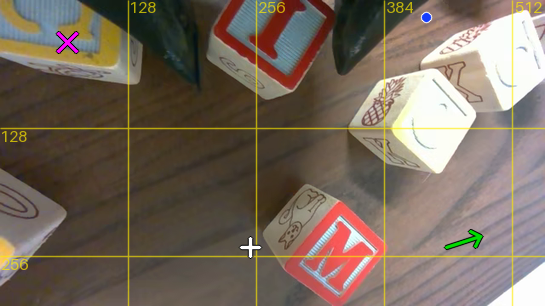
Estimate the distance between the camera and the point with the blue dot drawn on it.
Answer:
13.0 cm
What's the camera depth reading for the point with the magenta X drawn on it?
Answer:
6.7 cm
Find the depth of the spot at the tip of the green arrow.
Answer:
15.7 cm
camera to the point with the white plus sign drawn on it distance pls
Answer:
11.9 cm
